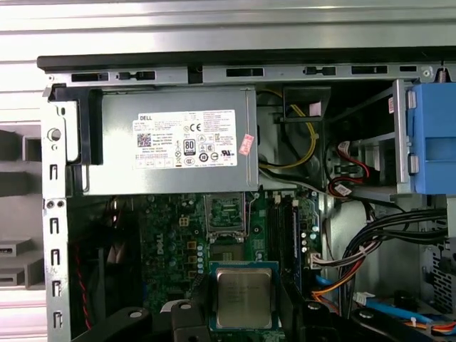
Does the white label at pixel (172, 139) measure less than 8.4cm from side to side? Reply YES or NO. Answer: YES
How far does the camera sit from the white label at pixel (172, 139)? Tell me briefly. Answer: That's 21.2cm.
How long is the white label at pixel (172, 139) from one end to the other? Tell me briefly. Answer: I'd put the white label at pixel (172, 139) at 7.6cm.
